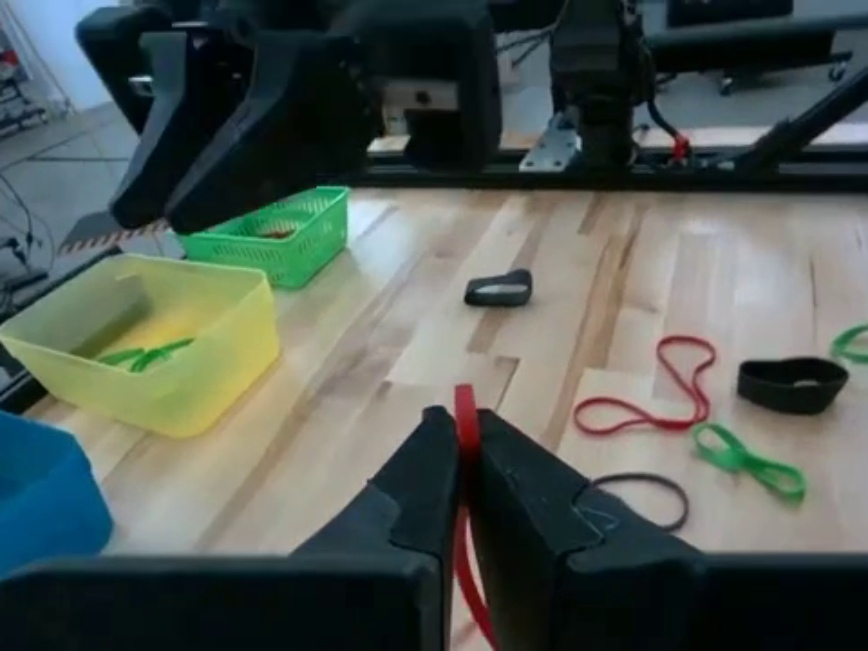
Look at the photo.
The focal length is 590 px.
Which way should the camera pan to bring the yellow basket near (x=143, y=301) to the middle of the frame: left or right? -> left
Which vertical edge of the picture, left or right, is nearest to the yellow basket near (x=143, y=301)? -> left
